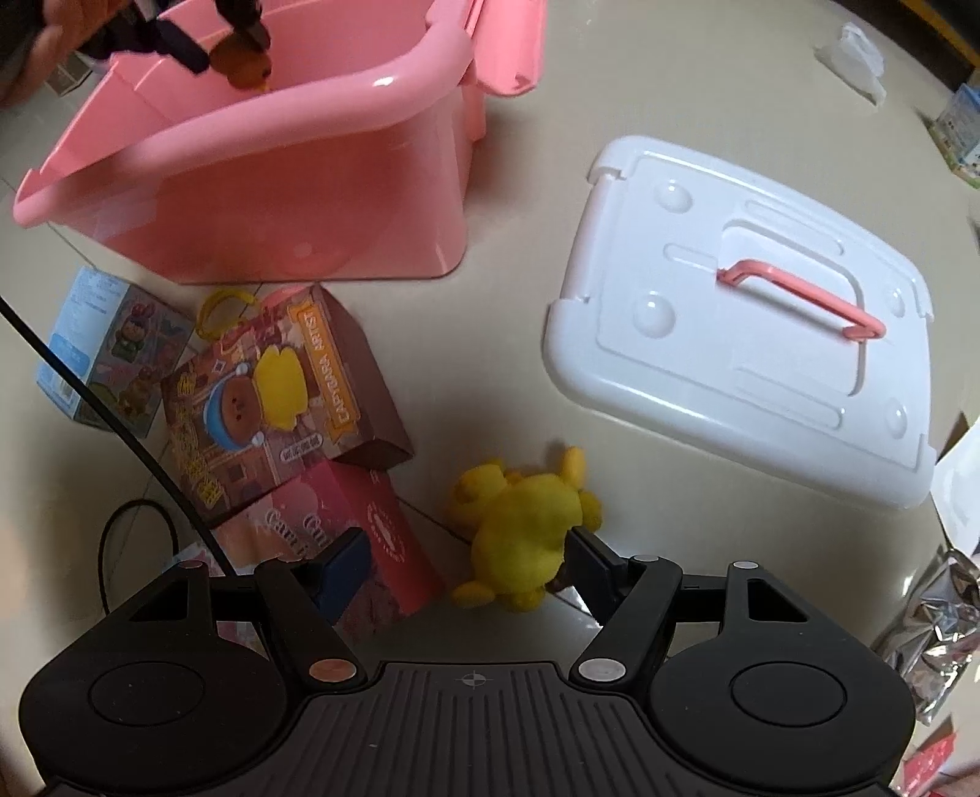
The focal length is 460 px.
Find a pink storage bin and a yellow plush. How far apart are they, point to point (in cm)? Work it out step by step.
Pink storage bin: pixel (338, 173), depth ≈ 15.1 cm
Yellow plush: pixel (522, 518), depth ≈ 19.0 cm
Offset across the image ≈ 15.4 cm
Depth offset = 19.0 − 15.1 = 3.9 cm
Distance = √(offset across the image² + depth offset²) = √(15.4² + 3.9²) = 15.9 cm
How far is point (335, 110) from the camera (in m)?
0.10
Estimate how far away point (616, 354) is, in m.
0.22
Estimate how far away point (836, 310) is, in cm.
17.6
